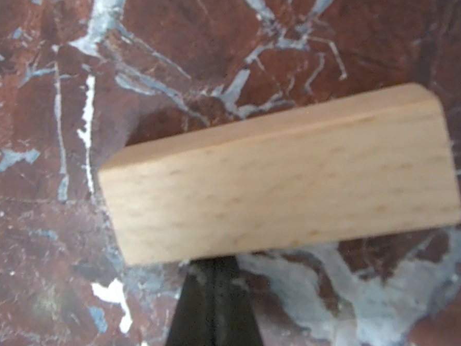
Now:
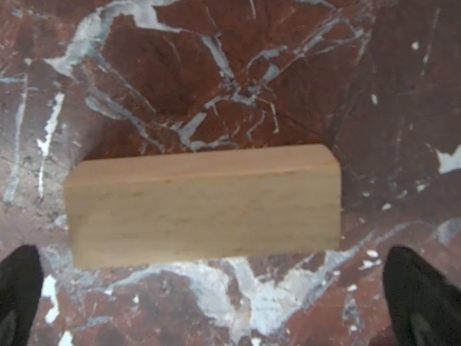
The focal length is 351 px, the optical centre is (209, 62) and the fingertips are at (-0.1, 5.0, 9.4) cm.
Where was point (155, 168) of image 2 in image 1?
[195, 141]
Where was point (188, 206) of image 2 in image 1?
[238, 180]
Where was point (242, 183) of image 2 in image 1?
[302, 142]
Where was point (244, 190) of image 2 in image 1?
[305, 151]
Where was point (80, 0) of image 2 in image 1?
out of view
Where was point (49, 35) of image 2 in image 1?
[69, 16]
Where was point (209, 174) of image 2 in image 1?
[257, 137]
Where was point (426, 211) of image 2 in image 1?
out of view
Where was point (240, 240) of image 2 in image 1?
[313, 219]
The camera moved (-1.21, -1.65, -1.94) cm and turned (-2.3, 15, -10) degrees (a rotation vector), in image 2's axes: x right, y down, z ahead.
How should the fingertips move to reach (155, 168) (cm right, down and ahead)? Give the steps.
In image 1: (195, 141)
Lens distortion: small
Corrected for the turn = (195, 141) rotated by (2.3, -15, 10) degrees = (88, 118)
Parallax in x = 88 − 155 = -67 px
Pixels from centre = 88 − 209 = -121 px
Depth = (focal length × move right − pixels from centre × move ahead) / parallax = (351 × (-1.21) − (-121) × (-1.94)) / (-67) = (-424.71 − 234.74) / (-67) = -659.45 / (-67) = 9.8 cm
Right of the camera ≈ -1.5 cm
Down from the camera ≈ 2.8 cm
From the fingertips = (right, down, depth) − fingertips = (-1.5, 2.8, 9.8) − (-0.1, 5.0, 9.4) = (-1.4, -2.2, 0.4) cm
Between the fingers? no
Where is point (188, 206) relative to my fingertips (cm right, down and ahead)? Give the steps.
In image 1: (238, 180)
Lens distortion: small
Corrected for the turn = (238, 180) rotated by (2.3, -15, 10) degrees = (126, 162)
Parallax in x = 126 − 188 = -62 px
Pixels from centre = 126 − 209 = -83 px
Depth = (focal length × move right − pixels from centre × move ahead) / parallax = (351 × (-1.21) − (-83) × (-1.94)) / (-62) = (-424.71 − 161.02) / (-62) = -585.73 / (-62) = 9.4 cm
Right of the camera ≈ -0.5 cm
Down from the camera ≈ 3.6 cm
From the fingertips = (right, down, depth) − fingertips = (-0.5, 3.6, 9.4) − (-0.1, 5.0, 9.4) = (-0.4, -1.4, 0.0) cm
Between the fingers? maybe
